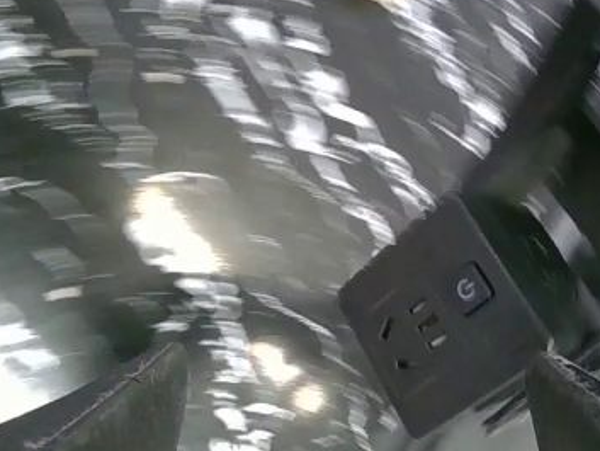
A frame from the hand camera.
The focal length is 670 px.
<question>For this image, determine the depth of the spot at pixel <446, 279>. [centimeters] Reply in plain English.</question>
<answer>The estimated depth of the spot at pixel <446, 279> from the camera is 20.3 cm.</answer>
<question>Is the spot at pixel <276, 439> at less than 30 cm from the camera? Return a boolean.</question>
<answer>false</answer>
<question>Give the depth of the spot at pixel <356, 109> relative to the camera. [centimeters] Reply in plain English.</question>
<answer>The camera is separated from the spot at pixel <356, 109> by 47.8 cm.</answer>
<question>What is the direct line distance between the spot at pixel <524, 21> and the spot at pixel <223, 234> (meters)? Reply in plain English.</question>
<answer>Measured in 3D, the distance from the spot at pixel <524, 21> to the spot at pixel <223, 234> is 0.426 m.</answer>
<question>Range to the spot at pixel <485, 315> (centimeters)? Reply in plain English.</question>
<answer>The distance from the camera to the spot at pixel <485, 315> is 19.3 cm.</answer>
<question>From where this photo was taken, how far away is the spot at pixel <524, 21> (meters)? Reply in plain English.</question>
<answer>The spot at pixel <524, 21> appears at a camera distance of 0.651 m.</answer>
